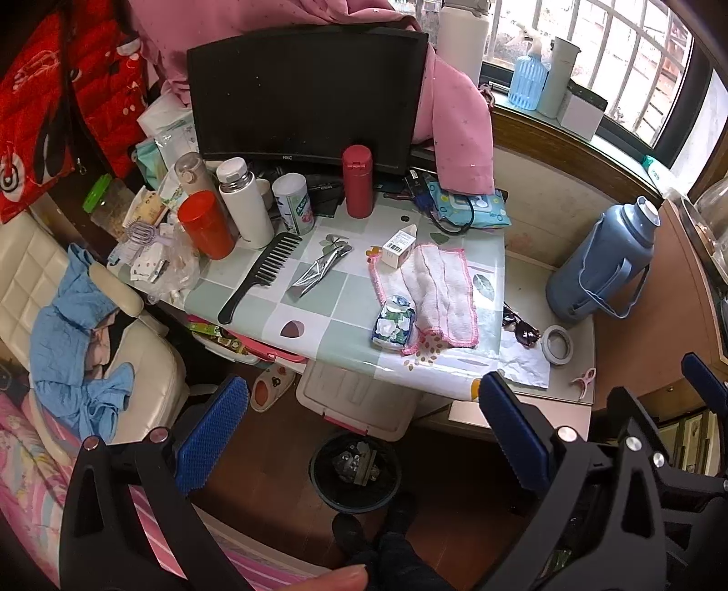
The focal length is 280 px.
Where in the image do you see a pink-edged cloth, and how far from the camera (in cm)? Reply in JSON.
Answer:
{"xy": [432, 291], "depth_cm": 45.7}

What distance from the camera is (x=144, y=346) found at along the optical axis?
0.700 metres

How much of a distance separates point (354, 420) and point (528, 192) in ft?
2.228

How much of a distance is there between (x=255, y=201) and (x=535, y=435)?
51.7cm

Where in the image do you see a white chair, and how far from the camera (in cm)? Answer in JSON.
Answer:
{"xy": [154, 379], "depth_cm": 66.0}

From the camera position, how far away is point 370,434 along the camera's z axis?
56.8 centimetres

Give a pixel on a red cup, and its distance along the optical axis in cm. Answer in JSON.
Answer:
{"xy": [206, 224], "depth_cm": 45.7}

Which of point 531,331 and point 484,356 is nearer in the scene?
point 484,356

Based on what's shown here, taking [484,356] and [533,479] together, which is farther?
[484,356]

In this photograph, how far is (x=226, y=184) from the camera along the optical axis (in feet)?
1.351

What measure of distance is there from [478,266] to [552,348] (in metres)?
0.306

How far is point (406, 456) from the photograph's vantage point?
3.229 feet

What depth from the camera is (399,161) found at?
51.0cm

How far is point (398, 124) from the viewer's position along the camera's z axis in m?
0.450

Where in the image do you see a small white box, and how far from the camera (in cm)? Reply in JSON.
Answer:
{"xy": [399, 248], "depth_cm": 49.9}

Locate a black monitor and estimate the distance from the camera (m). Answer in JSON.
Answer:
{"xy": [305, 96], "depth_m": 0.430}

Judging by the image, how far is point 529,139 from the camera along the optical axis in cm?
44.6

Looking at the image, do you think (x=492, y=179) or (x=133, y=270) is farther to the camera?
(x=133, y=270)

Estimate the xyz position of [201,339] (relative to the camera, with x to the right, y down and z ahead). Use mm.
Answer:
(-615, 167, 943)

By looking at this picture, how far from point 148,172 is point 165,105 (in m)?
0.202

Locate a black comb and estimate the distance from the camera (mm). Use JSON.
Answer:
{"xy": [260, 275], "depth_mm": 526}

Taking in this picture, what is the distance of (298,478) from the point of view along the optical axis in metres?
0.937

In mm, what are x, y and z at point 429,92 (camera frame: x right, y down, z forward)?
(118, -356, 385)
